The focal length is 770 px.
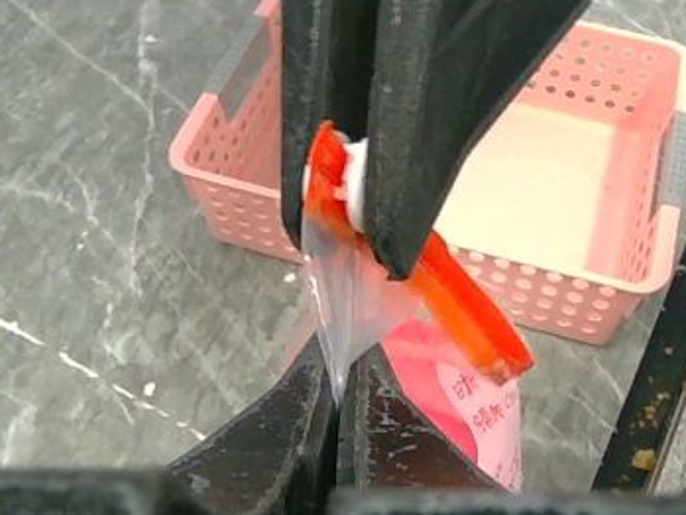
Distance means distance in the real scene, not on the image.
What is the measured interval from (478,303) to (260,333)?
0.35 m

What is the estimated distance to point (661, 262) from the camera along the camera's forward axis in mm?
408

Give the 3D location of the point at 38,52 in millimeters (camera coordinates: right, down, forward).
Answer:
(-248, -168, 638)

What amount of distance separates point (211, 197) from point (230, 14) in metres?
0.25

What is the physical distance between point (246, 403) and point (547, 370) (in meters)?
0.18

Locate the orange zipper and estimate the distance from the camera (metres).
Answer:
[447,305], 0.144 metres

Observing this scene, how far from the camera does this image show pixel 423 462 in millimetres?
83

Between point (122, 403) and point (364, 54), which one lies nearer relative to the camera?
point (364, 54)

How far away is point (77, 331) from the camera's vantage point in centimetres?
49.2

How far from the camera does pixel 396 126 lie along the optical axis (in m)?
0.12

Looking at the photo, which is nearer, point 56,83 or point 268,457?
point 268,457

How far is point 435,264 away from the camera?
145 mm

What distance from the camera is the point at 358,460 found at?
0.08 meters

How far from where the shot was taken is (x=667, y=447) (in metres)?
0.44

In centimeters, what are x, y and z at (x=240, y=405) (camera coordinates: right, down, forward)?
(-6.0, 8.8, 46.0)

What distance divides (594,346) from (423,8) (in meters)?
0.40

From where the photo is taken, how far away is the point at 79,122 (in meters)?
0.59

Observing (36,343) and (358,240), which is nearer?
(358,240)
